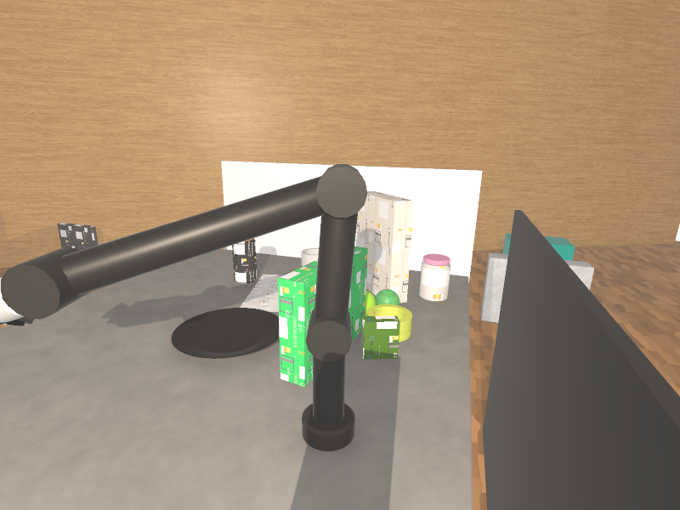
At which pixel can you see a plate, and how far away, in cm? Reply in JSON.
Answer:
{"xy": [226, 332], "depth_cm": 90.0}

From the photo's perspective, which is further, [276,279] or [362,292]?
[276,279]

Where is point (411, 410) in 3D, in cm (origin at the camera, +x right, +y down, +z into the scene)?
(12.2, 26.3, 65.7)

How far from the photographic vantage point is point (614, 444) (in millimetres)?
383

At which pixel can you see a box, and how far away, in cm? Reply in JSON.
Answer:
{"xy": [380, 337], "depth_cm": 79.7}

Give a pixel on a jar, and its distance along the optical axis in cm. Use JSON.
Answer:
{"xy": [434, 277], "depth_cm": 108.4}

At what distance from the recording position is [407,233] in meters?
1.044

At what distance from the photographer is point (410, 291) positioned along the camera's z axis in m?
1.183

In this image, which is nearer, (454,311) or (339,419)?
(339,419)

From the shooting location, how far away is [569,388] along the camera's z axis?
536 millimetres

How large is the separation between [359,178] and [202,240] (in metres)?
0.196

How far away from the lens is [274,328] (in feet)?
2.962

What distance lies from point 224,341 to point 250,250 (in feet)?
1.300

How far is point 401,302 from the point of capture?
109.8 centimetres

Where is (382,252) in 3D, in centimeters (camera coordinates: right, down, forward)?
(12.0, -0.8, 108.4)

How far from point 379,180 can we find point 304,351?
3.130 feet

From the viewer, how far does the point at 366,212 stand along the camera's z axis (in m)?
1.148

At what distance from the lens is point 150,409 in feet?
2.121

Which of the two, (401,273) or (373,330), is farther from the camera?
(401,273)

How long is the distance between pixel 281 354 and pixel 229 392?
11.2cm
